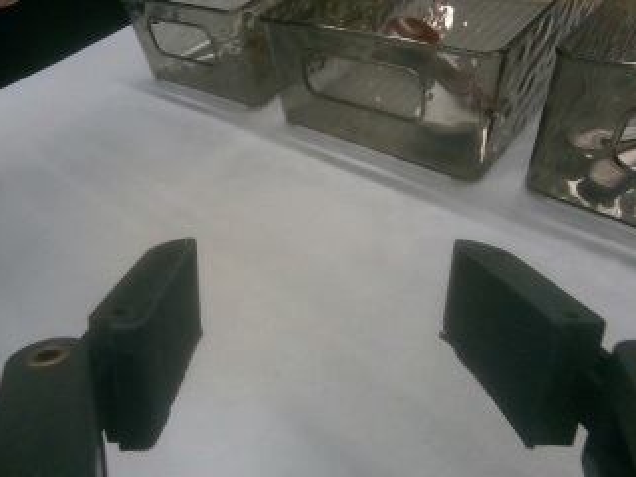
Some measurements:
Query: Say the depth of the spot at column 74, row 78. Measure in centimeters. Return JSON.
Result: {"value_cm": 44.3}
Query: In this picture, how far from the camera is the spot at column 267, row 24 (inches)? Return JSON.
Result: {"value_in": 10.5}
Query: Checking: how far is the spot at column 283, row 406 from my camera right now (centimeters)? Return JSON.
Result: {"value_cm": 17.8}
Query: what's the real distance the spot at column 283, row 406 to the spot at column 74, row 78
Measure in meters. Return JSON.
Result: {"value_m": 0.436}
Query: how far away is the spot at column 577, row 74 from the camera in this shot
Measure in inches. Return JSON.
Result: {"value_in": 7.5}
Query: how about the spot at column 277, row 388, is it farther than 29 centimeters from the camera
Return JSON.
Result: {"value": false}
